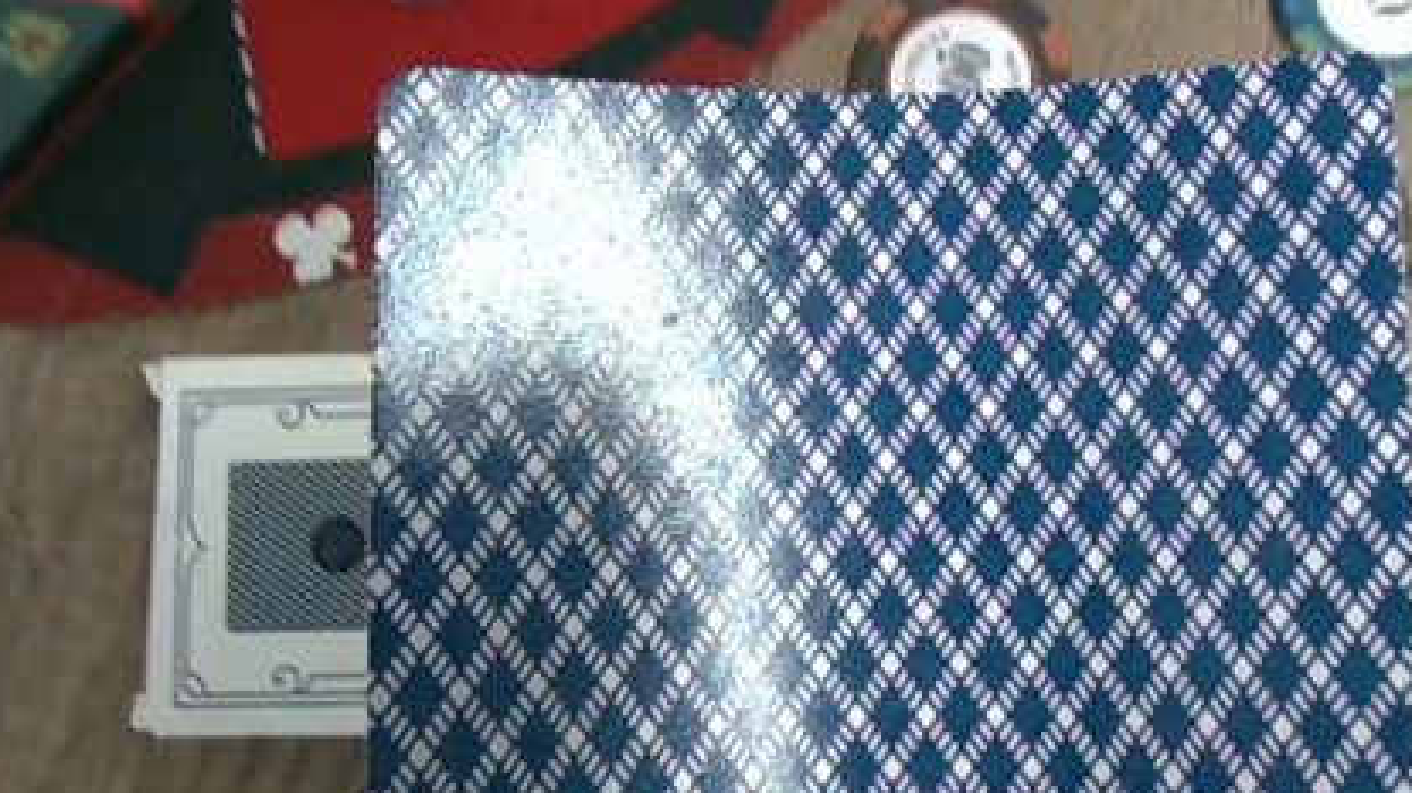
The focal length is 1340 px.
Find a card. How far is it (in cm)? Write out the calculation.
Position in the image: (256, 553)
Opposite edges: (248, 735), (257, 357)
Apparent span = √((257 - 248)² + (735 - 357)²) = 378 px
True span ≈ 6.4 cm
Depth = focal length × true span / apparent span = 1340 × 6.4 / 378 = 22.7 cm
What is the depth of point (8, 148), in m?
0.25
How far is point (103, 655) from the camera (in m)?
0.24
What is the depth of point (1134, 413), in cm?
7.6
